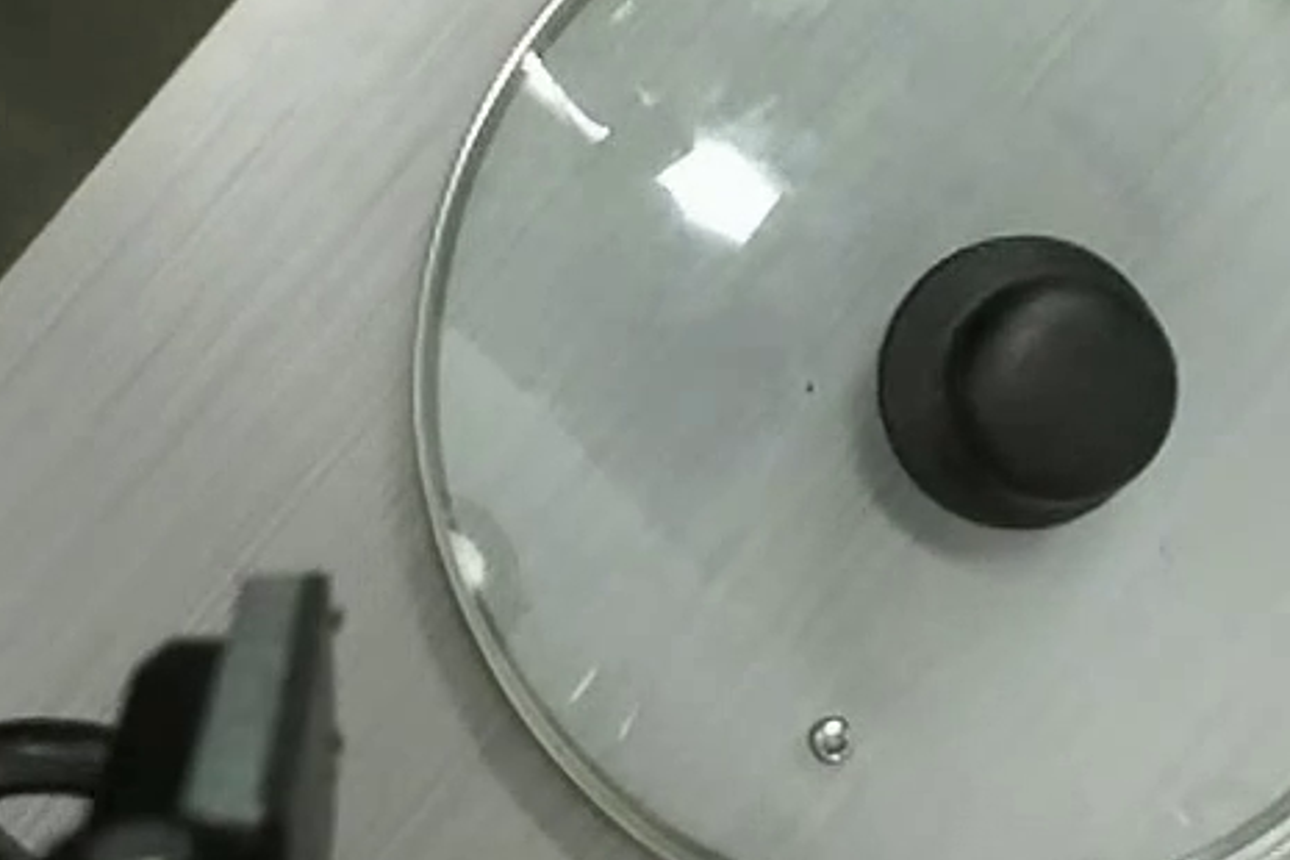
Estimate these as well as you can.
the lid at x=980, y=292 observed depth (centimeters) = 42.2
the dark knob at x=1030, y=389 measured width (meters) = 0.060
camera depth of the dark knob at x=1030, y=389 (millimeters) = 411
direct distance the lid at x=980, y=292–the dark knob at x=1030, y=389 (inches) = 1.0
